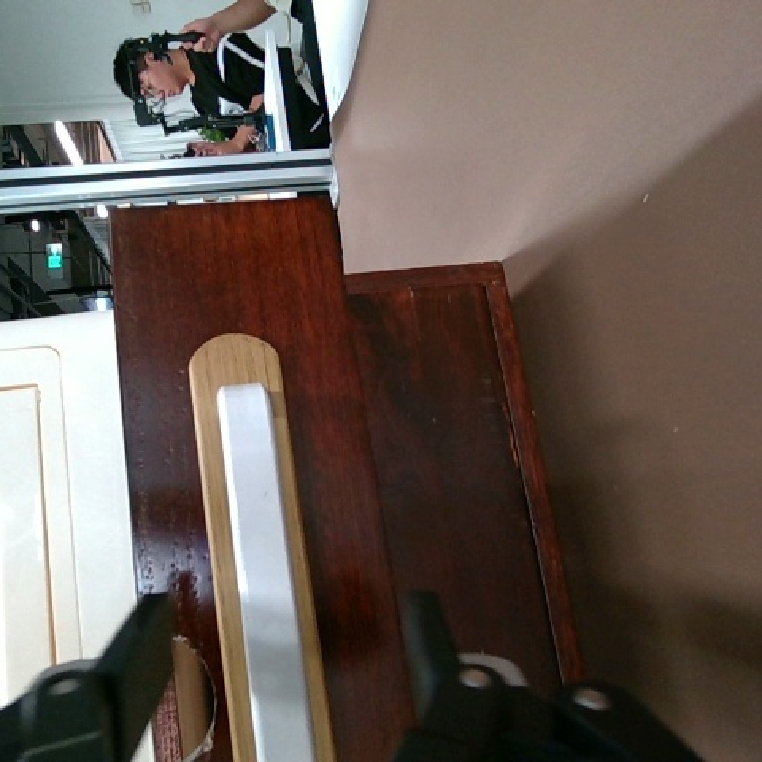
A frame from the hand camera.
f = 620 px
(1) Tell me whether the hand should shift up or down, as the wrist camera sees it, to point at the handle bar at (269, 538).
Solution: Up.
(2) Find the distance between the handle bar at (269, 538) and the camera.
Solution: Approx. 15.8 cm.
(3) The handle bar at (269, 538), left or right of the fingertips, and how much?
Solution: 0.3 cm to the left.
